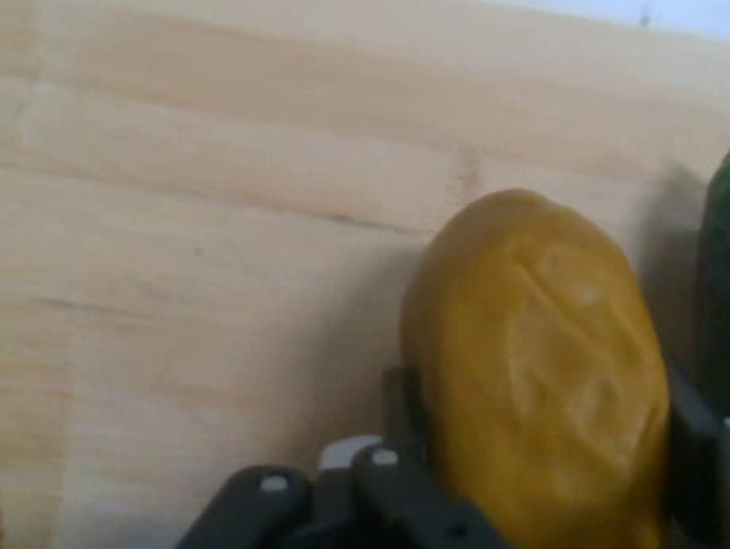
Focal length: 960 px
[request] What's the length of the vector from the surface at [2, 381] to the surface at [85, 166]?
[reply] 2.4 in
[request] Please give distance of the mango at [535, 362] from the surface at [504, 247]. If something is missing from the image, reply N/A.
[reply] 0.9 in
